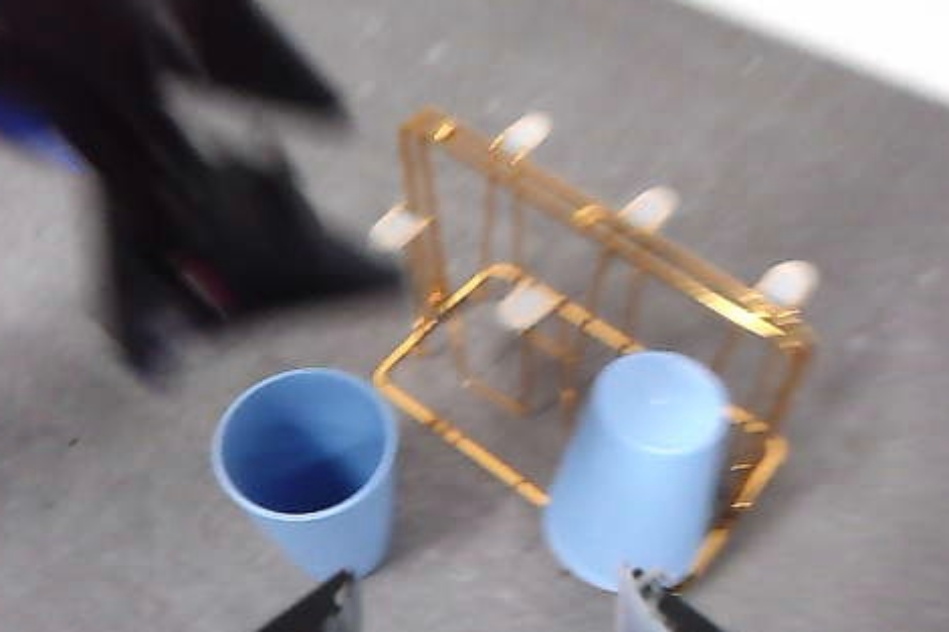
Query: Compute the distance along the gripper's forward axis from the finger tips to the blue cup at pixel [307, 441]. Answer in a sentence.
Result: The approach depth from the fingertips to the blue cup at pixel [307, 441] is about 33 cm.
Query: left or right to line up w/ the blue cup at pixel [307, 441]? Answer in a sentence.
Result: To bring the tool in line with the blue cup at pixel [307, 441], nudge it left.
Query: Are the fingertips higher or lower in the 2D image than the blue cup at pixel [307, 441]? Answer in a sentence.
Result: In the 2D image, the fingertips appear lower than the blue cup at pixel [307, 441].
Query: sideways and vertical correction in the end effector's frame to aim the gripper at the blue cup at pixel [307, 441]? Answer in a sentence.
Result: The in-plane displacement from the gripper axis to the blue cup at pixel [307, 441] amounts to 10 cm left and 12 cm down.
